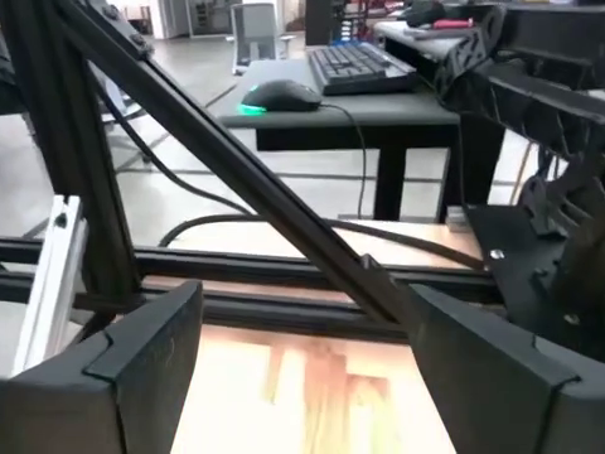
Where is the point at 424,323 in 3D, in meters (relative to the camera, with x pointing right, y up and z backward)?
(0.028, -0.022, -0.097)

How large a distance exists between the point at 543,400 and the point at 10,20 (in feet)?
0.952

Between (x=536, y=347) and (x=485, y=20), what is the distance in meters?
0.398

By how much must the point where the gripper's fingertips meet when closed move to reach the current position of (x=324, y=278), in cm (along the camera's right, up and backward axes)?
(1.6, -2.2, -22.7)

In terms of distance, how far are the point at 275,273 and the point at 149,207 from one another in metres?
2.045

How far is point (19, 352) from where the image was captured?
0.247 metres

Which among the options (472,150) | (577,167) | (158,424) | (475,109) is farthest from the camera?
(472,150)

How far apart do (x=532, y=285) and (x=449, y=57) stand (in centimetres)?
25.1

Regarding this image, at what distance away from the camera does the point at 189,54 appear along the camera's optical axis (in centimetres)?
495.9

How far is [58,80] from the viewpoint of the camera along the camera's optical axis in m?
0.234

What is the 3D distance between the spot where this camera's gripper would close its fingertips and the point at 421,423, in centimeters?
17.8

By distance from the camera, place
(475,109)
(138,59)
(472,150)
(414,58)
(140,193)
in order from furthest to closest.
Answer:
(140,193)
(414,58)
(472,150)
(475,109)
(138,59)

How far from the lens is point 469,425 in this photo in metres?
0.082

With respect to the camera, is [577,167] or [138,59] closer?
[138,59]

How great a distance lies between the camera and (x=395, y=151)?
62.3 cm

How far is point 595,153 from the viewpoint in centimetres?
24.8

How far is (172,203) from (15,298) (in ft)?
6.529

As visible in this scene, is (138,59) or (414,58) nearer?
(138,59)

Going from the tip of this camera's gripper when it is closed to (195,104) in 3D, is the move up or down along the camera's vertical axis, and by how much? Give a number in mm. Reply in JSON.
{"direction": "up", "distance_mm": 93}

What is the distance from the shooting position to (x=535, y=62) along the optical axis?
13.81 inches

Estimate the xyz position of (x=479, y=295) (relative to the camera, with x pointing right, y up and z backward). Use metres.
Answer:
(0.135, -0.053, -0.327)

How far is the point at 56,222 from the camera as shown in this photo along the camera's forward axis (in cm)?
27.2

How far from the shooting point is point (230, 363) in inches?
11.10

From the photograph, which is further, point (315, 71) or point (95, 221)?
point (315, 71)

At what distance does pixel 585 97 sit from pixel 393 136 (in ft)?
1.084

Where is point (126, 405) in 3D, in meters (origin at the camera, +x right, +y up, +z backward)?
(-0.027, -0.028, -0.061)

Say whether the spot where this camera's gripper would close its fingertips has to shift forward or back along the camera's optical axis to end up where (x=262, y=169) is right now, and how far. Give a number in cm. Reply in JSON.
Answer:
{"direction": "forward", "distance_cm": 14.5}
